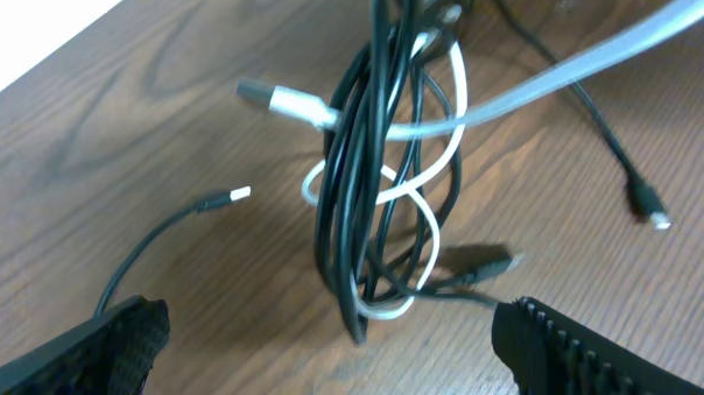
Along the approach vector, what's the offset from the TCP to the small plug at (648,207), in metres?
approximately 0.125 m

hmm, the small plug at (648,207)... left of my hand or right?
right

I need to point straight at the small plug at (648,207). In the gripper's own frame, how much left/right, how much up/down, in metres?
right: 0.189 m, down: 0.038 m

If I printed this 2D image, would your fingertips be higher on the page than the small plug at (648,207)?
no

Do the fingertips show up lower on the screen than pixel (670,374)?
no

